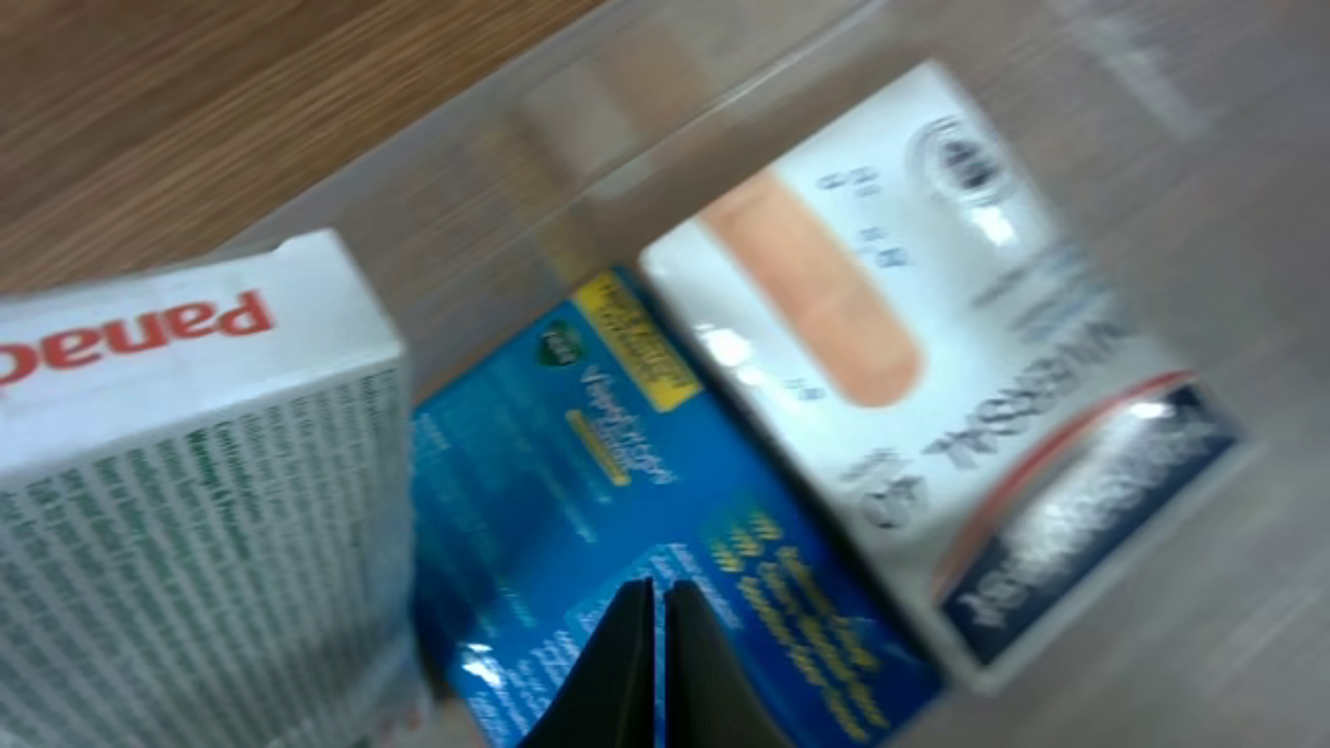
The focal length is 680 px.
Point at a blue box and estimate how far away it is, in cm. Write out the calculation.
Position in the image: (593, 485)
Opposite edges: (473, 714), (777, 474)
Span in the image = √((777 − 473)² + (714 − 474)²) = 387 px
Real span ≈ 7.5 cm
Distance from the camera = focal length × real span ÷ span in the image = 680 × 7.5 ÷ 387 = 13.2 cm
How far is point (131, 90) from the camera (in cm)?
19.1
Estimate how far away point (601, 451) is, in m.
0.136
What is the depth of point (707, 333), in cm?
13.2
